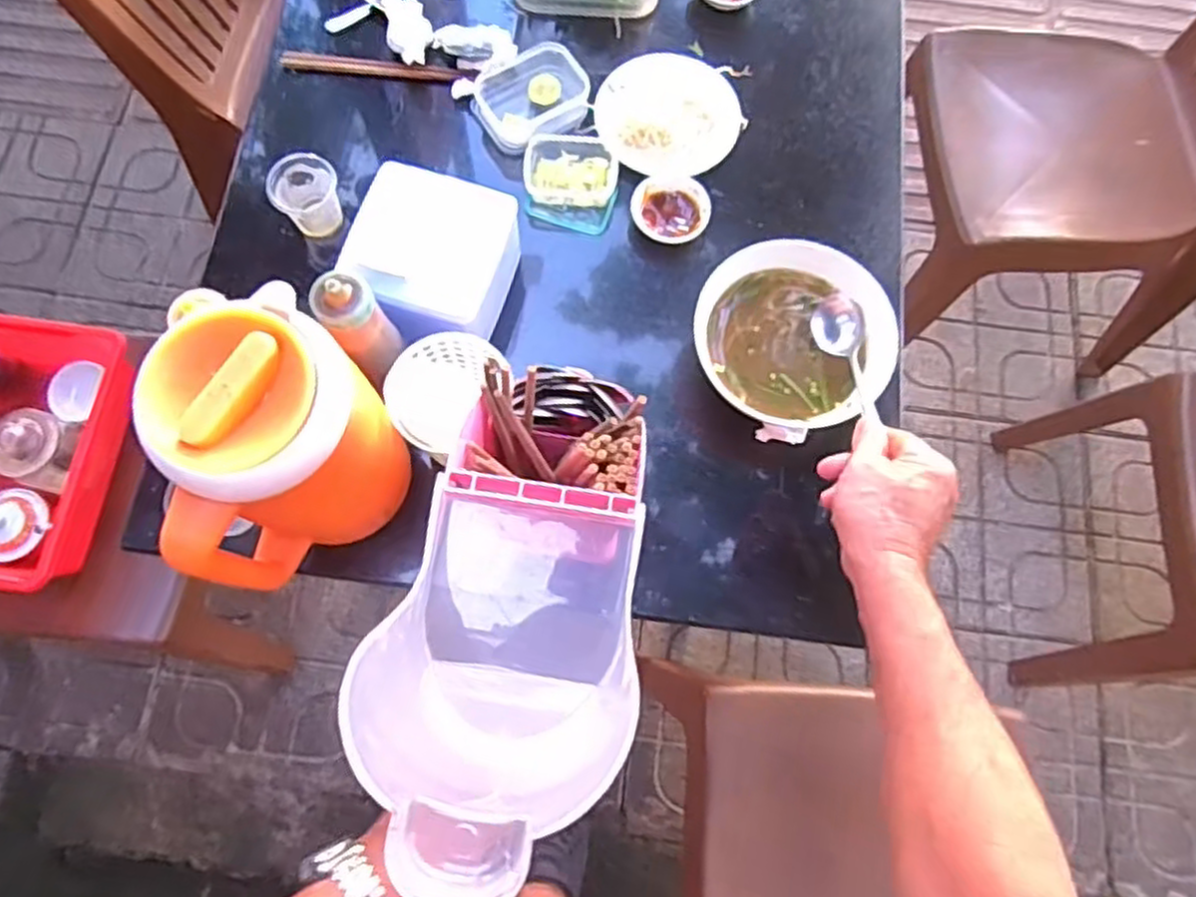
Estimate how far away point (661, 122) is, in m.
0.772
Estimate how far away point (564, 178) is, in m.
0.747
